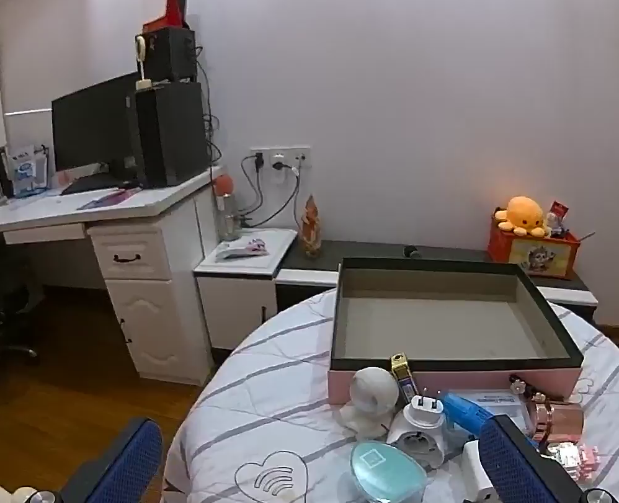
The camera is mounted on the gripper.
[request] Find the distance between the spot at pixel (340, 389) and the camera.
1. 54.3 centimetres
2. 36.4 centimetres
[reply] 2
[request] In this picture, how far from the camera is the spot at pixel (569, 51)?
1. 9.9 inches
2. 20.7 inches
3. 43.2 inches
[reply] 3
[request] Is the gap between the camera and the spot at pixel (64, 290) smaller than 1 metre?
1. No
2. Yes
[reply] 1
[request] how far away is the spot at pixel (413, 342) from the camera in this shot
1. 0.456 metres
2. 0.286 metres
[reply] 1
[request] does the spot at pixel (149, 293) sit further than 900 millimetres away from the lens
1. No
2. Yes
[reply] 2
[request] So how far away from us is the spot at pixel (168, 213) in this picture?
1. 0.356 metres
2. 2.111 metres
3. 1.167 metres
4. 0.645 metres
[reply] 3
